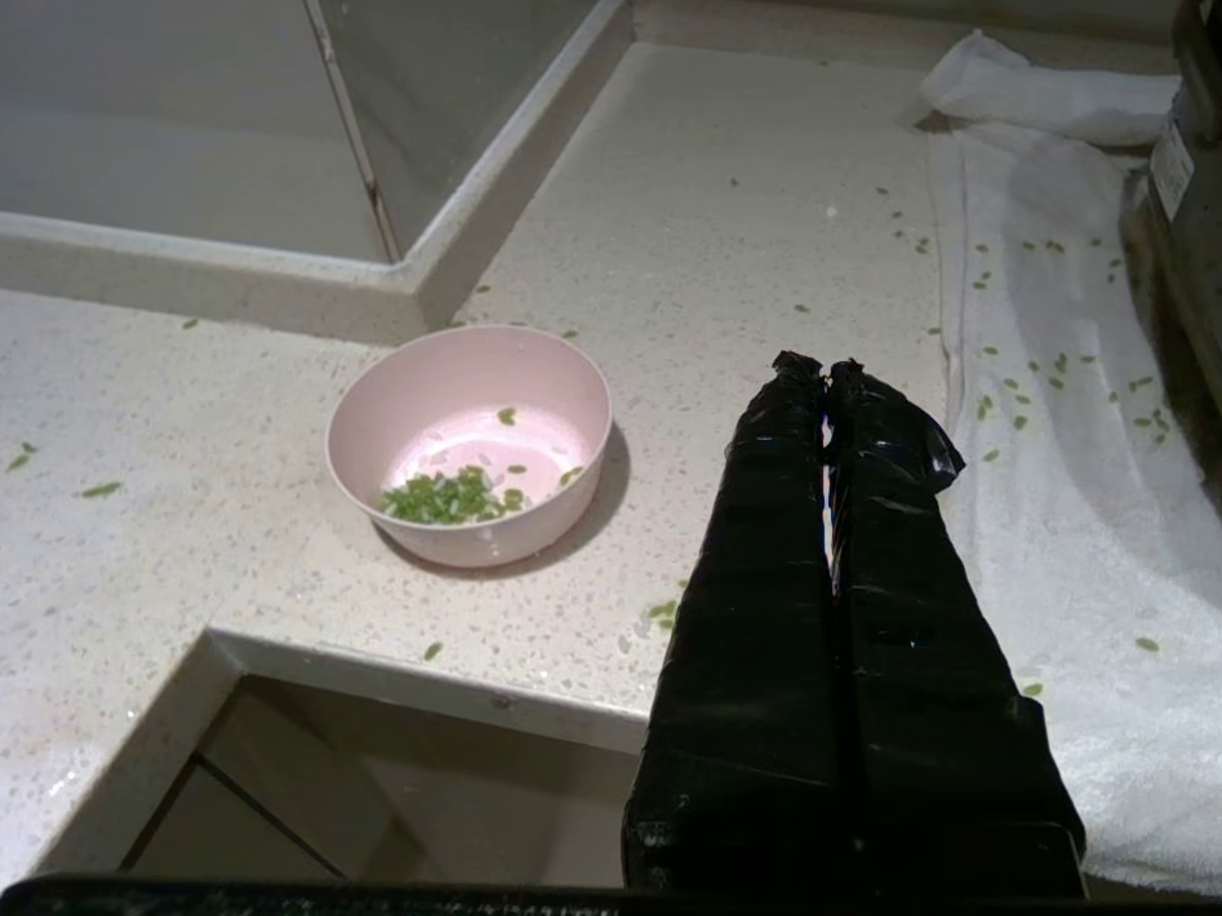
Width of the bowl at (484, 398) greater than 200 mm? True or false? false
